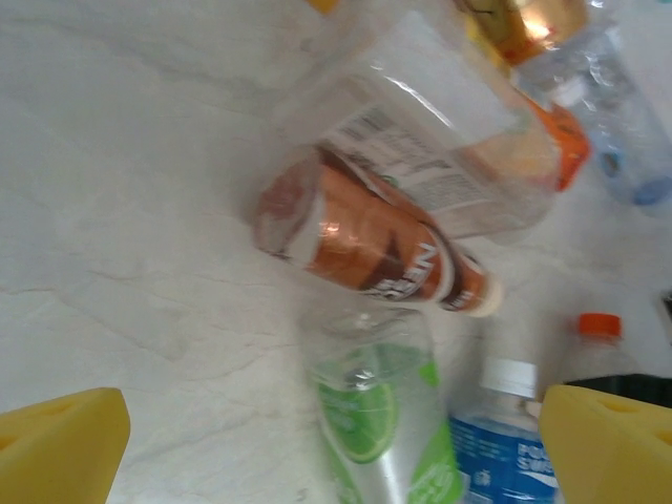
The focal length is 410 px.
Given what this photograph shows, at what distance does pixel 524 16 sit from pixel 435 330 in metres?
0.212

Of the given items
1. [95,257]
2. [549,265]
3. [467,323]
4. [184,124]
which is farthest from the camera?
[549,265]

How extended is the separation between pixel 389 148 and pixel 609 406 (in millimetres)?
147

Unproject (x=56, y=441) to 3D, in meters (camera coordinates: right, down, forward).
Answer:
(-0.047, 0.032, 0.070)

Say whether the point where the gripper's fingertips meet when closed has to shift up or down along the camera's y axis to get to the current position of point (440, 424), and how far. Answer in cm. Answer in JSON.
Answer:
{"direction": "down", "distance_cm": 4.8}

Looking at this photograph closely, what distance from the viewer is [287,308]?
227 millimetres

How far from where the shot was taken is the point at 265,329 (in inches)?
8.66

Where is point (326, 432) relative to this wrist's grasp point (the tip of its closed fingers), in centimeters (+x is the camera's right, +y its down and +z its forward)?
(-0.3, 6.0, 12.5)

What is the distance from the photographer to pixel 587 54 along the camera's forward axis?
296 millimetres

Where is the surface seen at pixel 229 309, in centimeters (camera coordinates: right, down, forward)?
(-5.2, 2.9, 21.2)

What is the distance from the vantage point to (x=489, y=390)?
0.811ft

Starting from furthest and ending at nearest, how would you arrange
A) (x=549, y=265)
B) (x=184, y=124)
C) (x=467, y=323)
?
(x=549, y=265), (x=467, y=323), (x=184, y=124)

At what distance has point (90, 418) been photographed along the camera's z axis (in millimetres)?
80

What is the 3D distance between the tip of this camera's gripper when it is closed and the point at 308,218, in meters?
0.089

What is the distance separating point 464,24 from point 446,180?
0.087 metres

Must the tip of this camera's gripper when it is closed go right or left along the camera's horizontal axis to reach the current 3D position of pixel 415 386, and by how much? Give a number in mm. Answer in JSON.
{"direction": "right", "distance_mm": 39}

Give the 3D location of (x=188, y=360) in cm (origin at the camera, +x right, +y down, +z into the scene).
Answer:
(-6.9, 5.2, 20.0)

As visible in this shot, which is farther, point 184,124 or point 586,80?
point 586,80

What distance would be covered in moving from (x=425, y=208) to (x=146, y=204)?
0.149 m

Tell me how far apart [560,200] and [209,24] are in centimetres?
30.2

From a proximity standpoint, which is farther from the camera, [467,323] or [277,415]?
[467,323]

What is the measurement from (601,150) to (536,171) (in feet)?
0.621

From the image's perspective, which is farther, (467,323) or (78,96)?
(467,323)

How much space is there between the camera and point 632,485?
0.067 meters

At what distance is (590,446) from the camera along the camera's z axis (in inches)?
3.05

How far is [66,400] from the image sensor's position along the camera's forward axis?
0.082 metres

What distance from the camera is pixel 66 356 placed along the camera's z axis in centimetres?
17.7
